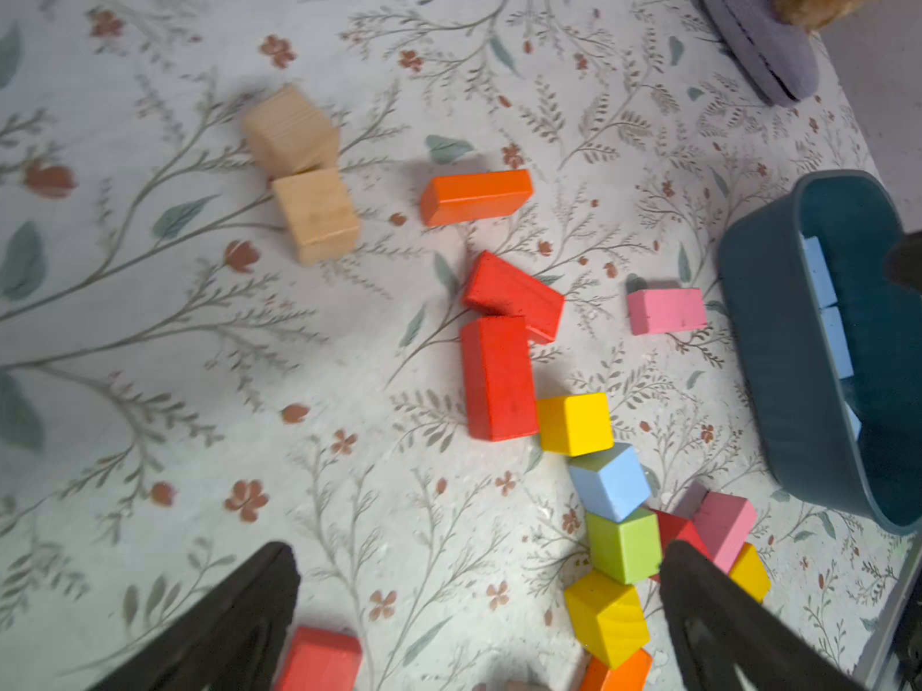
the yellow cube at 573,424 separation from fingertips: 0.123m
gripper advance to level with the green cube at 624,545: 0.078m
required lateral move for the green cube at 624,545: Right
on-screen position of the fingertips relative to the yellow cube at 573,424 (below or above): Below
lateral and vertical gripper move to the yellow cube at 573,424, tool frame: Right: 0.047m / down: 0.043m
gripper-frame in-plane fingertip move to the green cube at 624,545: Right: 0.075m / down: 0.099m
